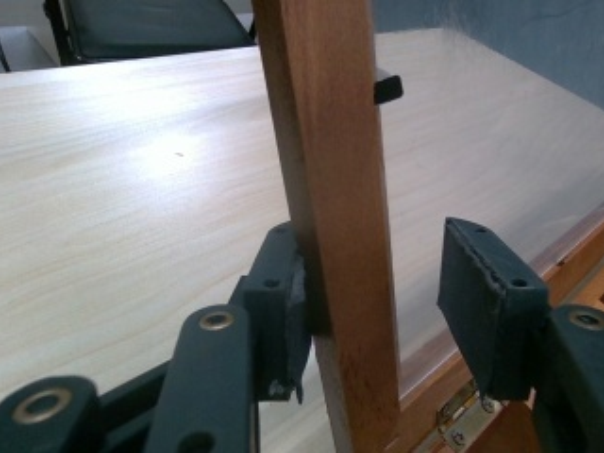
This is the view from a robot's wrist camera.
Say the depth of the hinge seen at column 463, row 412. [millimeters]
Around 110 mm.
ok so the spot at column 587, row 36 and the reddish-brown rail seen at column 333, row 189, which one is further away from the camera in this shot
The spot at column 587, row 36.
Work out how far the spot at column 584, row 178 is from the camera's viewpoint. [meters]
Roughly 0.178 m.
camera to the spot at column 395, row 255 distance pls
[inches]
About 3.8 in.
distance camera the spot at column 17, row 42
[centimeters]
I'd say 122.4 cm.
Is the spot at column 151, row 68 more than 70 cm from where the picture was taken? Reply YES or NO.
NO
